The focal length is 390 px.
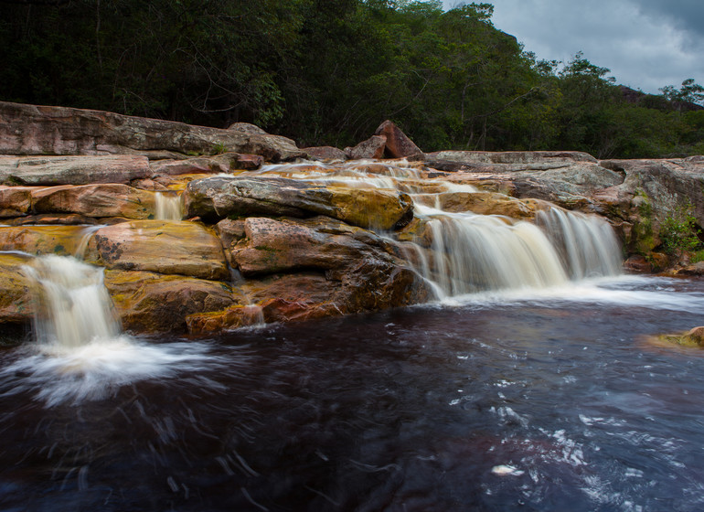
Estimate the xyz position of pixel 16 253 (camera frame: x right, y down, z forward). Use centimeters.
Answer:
(-405, -3, 475)

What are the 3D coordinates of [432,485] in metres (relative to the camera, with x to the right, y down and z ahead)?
(0.42, 1.20, 2.06)

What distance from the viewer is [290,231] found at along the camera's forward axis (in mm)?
5582

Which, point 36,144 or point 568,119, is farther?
point 568,119

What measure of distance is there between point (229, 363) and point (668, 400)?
3633 millimetres

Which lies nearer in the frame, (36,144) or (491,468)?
(491,468)

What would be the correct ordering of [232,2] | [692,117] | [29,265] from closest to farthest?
[29,265], [232,2], [692,117]

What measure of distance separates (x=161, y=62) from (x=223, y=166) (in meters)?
7.49

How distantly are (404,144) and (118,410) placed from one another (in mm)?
17583

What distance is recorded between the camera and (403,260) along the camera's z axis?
6.24 metres

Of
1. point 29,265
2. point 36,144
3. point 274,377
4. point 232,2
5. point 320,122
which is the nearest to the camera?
point 274,377

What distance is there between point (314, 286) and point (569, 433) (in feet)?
11.8

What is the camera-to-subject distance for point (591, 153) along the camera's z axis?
120 feet

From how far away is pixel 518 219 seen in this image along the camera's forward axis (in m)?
8.38

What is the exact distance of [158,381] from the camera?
11.0 ft

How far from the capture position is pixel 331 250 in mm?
5590

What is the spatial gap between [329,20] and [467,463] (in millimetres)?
22769

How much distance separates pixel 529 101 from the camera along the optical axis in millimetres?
31984

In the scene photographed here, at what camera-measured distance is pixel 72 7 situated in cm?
1289

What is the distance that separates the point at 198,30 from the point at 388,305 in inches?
535

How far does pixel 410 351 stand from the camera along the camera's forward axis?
4.06 m

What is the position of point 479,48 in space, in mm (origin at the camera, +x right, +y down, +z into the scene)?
(9471, -15377, 29219)

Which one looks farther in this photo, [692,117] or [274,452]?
[692,117]
